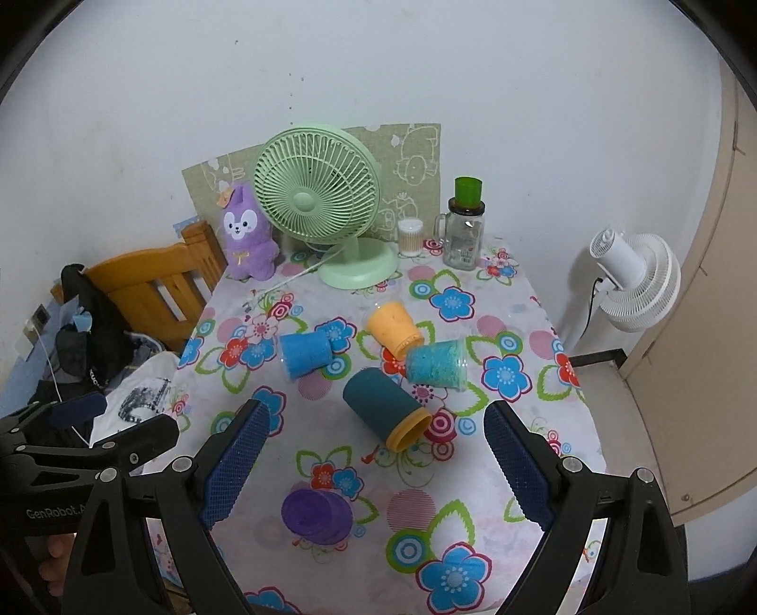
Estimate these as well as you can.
(1) To wedge a folded napkin into the gap between the blue cup @ (305, 354) and the speckled teal cup @ (438, 362), which side of the speckled teal cup @ (438, 362) should it go against, from the camera's view: left or right?
Solution: left
(2) If the orange cup @ (395, 328) and the purple cup @ (316, 516) were lined up directly in front of the lens without changing how far each is from it, which would be at least partly hidden, the orange cup @ (395, 328) or the purple cup @ (316, 516)?
Solution: the orange cup
(3) With the camera looking straight north, which compass direction, east or west, leads from the speckled teal cup @ (438, 362) toward the purple cup @ (316, 516)?
Solution: west
